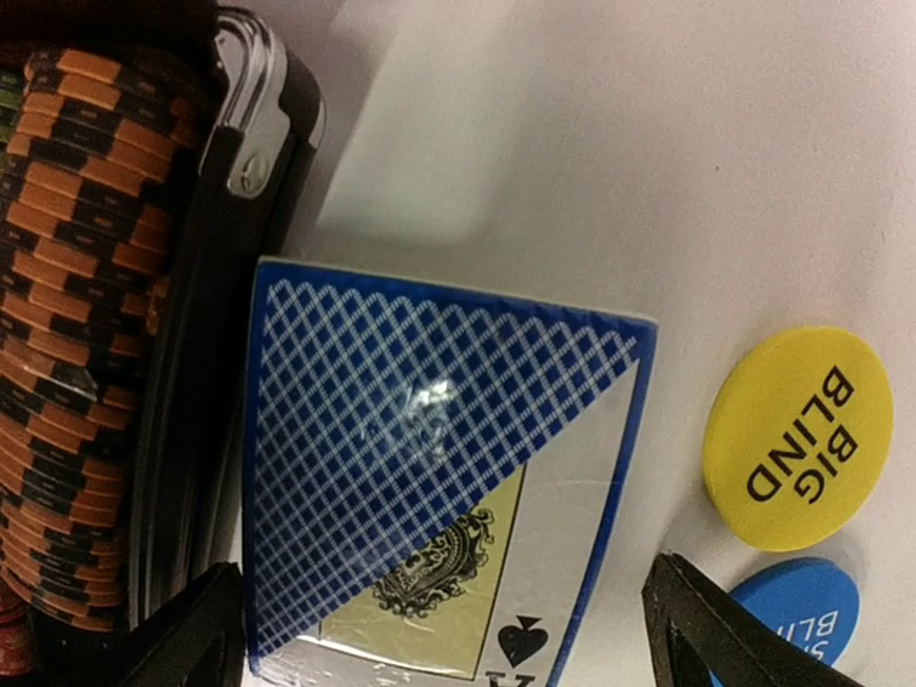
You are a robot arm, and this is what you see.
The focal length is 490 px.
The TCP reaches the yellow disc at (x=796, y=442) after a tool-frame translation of 7.3cm right, 3.3cm up and 0.4cm forward.
